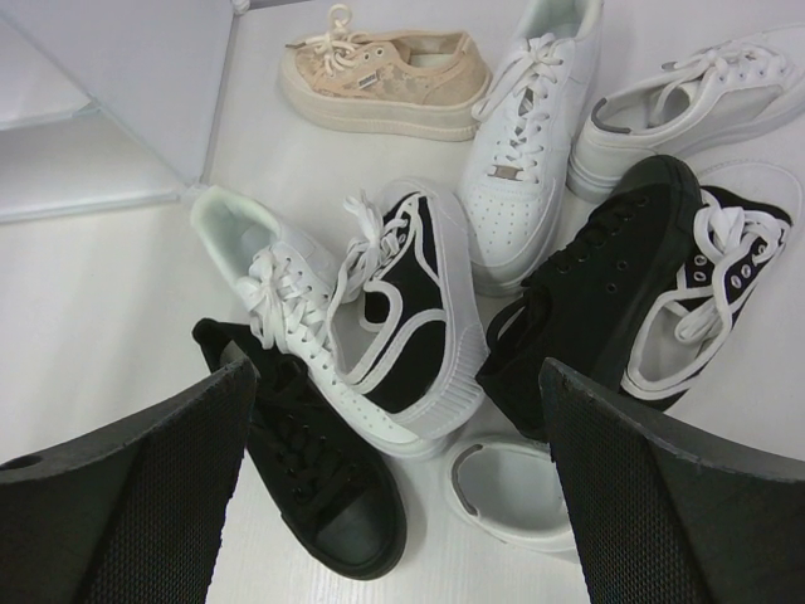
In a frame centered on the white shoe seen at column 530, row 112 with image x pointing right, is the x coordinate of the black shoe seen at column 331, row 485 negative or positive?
negative
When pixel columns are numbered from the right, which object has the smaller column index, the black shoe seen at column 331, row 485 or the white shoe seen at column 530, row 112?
the white shoe
